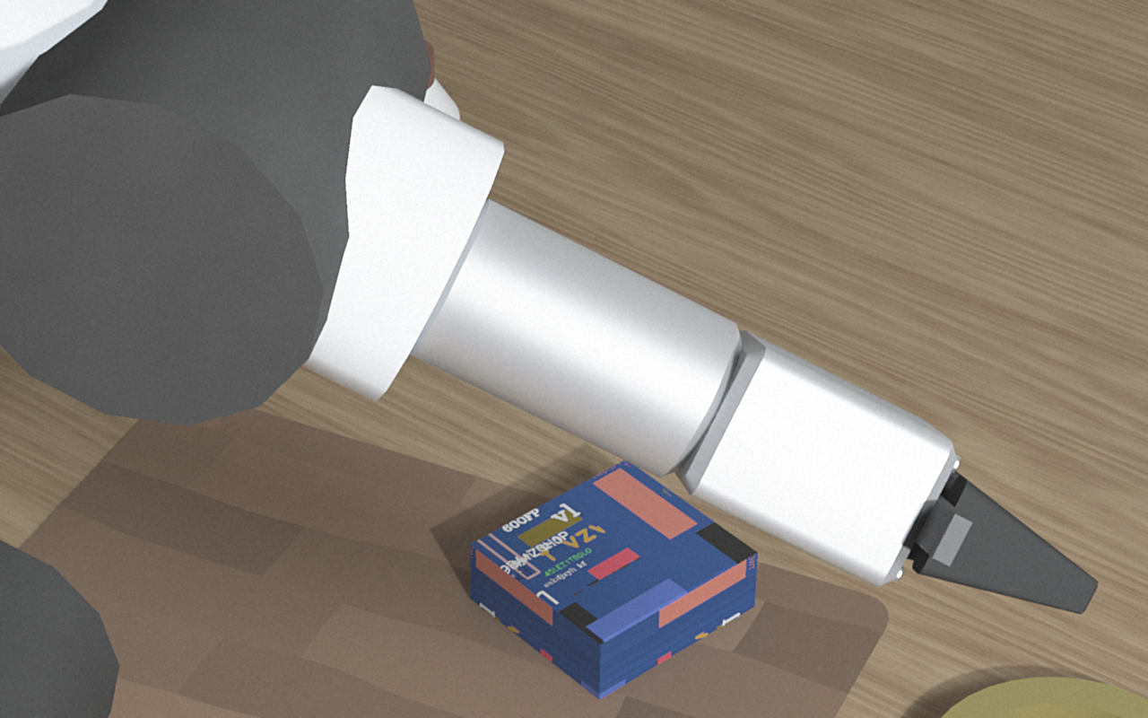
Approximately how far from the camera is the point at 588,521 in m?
1.18

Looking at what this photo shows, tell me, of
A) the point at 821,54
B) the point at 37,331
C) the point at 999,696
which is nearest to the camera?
the point at 37,331

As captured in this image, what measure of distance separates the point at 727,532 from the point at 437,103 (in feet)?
0.83

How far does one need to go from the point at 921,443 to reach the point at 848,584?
1.331 feet

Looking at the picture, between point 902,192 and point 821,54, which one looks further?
point 821,54

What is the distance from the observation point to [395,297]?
775mm

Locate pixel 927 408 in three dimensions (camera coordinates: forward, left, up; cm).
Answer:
(129.1, -14.7, -2.1)

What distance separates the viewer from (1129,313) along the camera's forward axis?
4.417ft

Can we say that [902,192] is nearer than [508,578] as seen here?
No

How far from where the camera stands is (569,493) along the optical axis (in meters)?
1.20

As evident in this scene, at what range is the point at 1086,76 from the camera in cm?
150.2

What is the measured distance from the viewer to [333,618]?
1.18m

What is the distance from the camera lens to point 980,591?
3.934ft

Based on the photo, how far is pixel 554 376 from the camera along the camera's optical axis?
0.80 metres

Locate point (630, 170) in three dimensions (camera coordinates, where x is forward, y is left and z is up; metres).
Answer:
(1.432, -0.026, 0.086)

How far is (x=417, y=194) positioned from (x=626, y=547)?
415mm

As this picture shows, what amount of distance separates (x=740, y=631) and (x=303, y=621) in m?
0.17

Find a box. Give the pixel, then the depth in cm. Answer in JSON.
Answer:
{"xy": [613, 577], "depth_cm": 115.8}
